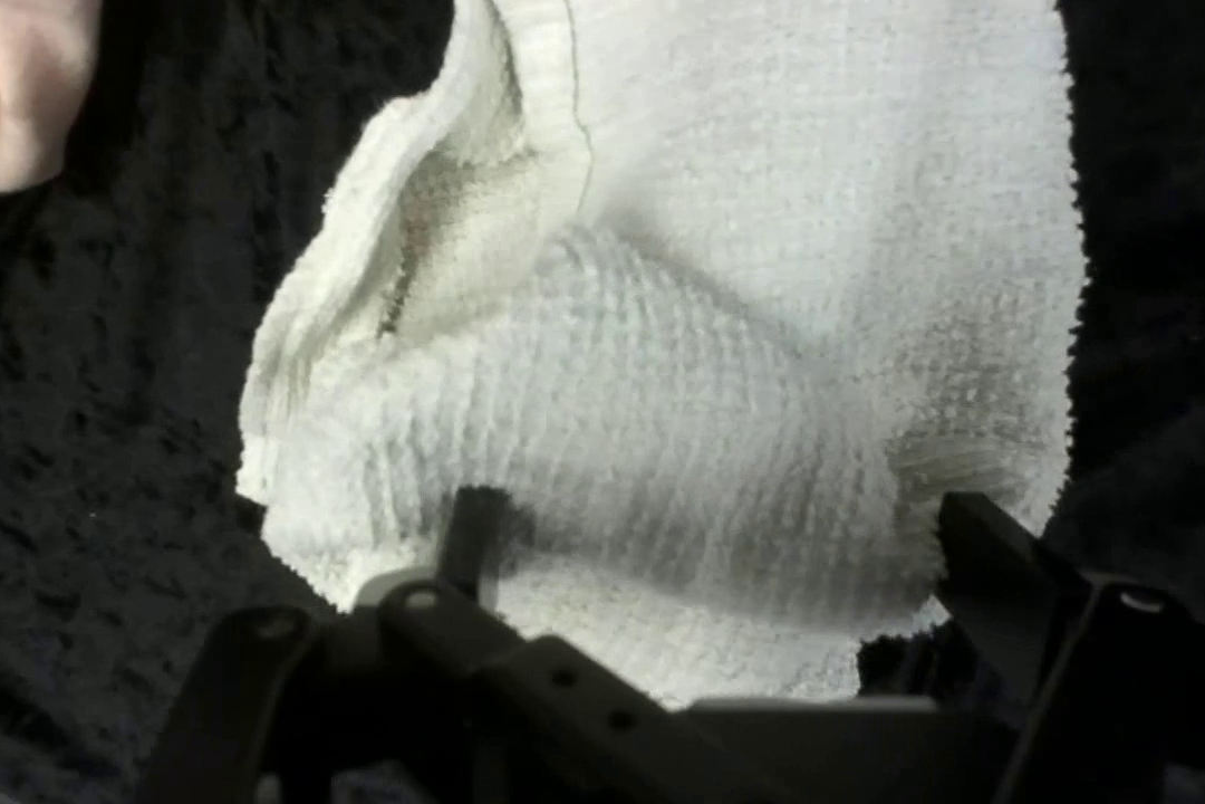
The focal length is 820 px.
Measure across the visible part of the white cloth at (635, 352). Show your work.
True size ≈ 17.1 cm
Edge pixels: (254, 352), (1066, 352)
Apparent size = 1066 - 254 = 812 px
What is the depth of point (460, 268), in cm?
18.6
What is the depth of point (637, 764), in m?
0.077
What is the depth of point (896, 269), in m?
0.158
